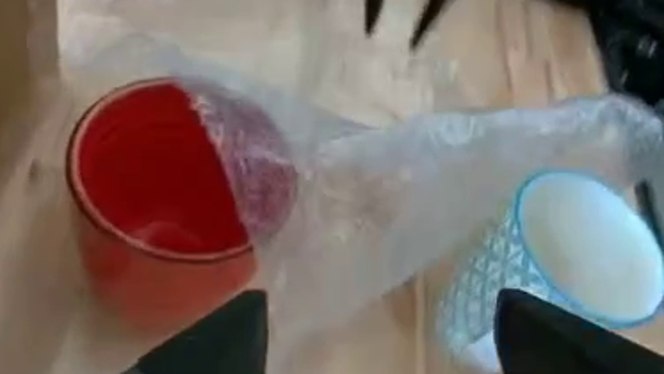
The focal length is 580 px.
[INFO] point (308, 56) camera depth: 17 inches.
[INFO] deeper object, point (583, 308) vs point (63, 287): Point (63, 287).
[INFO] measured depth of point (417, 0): 21 inches.
